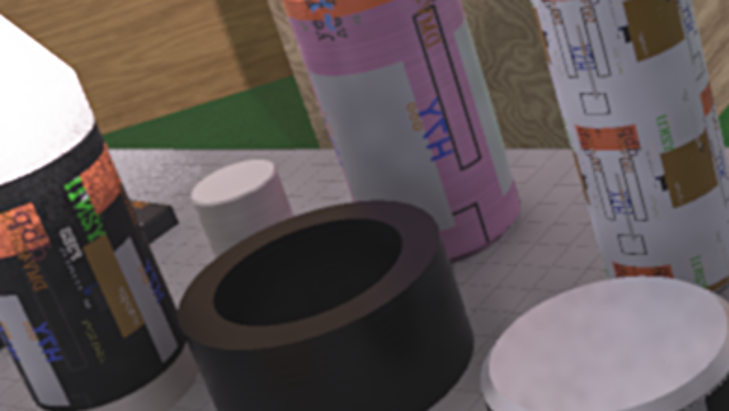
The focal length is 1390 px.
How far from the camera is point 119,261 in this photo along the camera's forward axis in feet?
1.772

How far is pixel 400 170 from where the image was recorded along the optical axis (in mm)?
573

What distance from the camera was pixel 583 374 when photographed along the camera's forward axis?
16.94 inches

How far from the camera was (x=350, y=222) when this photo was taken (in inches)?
21.84

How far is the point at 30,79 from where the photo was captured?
0.512m

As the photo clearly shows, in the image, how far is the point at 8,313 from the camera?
21.15 inches

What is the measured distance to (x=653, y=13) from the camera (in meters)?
0.462

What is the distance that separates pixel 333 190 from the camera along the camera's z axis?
2.319 ft
